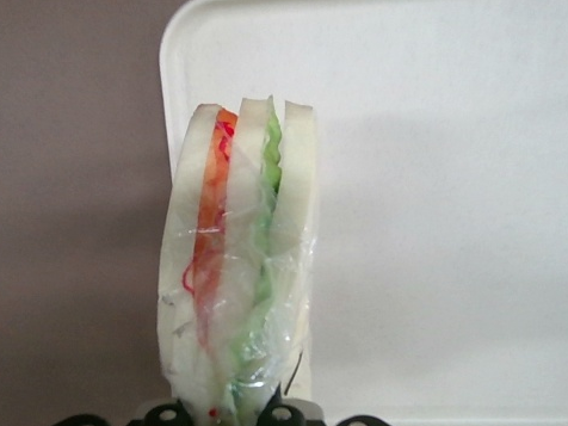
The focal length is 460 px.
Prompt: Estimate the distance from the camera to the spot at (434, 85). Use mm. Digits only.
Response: 250

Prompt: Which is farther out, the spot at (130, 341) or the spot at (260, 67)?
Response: spot at (130, 341)

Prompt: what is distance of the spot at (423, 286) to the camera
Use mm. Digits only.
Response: 272

